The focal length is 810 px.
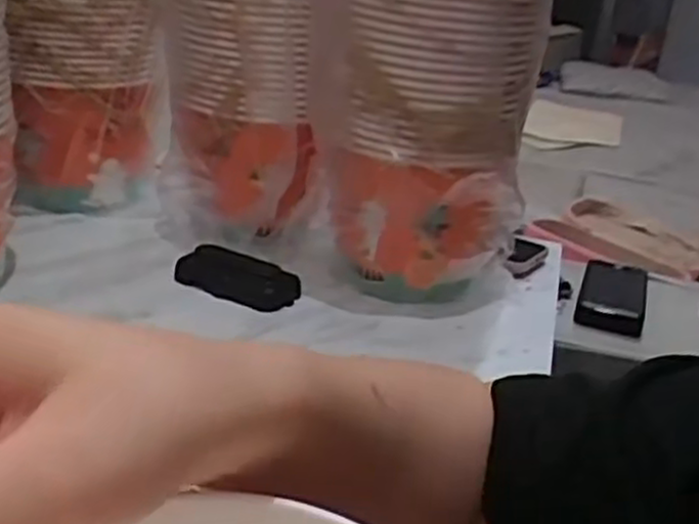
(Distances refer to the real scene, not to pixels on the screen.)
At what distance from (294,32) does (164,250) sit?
236 millimetres

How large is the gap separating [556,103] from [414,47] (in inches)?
79.29

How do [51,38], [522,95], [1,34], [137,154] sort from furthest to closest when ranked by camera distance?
[137,154] → [51,38] → [522,95] → [1,34]

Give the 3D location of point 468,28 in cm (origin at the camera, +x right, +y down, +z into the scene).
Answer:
(8.7, -17.1, 58.5)

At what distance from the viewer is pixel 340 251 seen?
69.6 cm

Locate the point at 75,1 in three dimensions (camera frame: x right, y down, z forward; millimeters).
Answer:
(-244, -232, 725)

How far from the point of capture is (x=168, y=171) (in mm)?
760

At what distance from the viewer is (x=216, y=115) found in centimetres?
70.6

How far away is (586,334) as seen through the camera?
0.851 meters

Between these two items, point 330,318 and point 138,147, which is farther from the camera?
point 138,147

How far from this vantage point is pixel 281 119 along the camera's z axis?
0.700 meters

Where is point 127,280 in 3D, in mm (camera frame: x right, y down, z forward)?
(-190, 16, 698)

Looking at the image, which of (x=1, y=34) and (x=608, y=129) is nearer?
(x=1, y=34)

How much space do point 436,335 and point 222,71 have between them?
0.290m

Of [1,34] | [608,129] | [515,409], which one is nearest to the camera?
[515,409]

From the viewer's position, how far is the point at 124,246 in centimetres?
75.3

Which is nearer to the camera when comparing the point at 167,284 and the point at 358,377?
the point at 358,377

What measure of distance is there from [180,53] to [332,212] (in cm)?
20.0

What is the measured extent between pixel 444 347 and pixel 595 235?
0.776m

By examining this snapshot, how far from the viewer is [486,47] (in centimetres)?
59.6

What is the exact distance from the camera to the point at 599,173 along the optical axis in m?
1.977

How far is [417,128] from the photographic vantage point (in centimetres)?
61.5

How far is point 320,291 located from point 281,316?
0.169 ft
